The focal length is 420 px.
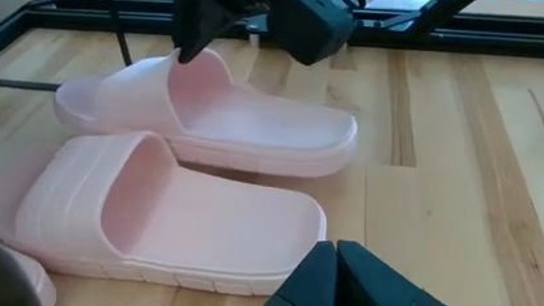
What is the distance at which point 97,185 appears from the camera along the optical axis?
28.5 centimetres

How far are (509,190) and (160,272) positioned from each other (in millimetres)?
280

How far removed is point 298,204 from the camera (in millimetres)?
307

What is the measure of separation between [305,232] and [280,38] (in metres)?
0.13

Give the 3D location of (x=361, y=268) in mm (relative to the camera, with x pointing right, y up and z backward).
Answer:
(18, -23, -83)

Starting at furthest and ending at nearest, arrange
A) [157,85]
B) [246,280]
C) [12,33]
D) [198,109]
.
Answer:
[12,33], [198,109], [157,85], [246,280]

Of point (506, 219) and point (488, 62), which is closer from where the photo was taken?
point (506, 219)

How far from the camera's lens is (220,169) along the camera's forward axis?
358 millimetres

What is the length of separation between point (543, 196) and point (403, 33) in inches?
10.66

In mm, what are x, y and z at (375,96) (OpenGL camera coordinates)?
(111, 60, -449)

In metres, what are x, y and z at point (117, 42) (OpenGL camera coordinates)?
(-0.195, 0.138, -0.560)

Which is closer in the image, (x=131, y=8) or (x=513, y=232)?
(x=513, y=232)

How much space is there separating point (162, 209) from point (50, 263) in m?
0.08

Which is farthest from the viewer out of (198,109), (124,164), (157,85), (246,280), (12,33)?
(12,33)

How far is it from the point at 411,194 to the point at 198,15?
0.691 feet

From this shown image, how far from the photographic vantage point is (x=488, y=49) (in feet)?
1.67

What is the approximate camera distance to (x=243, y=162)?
34.0 centimetres

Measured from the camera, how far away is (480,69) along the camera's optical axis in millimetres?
483

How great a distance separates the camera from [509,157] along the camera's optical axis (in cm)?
36.6

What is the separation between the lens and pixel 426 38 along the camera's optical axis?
518 mm

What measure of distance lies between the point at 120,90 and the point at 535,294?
0.33 m

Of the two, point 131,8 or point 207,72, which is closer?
point 207,72

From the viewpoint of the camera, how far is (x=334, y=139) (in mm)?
339
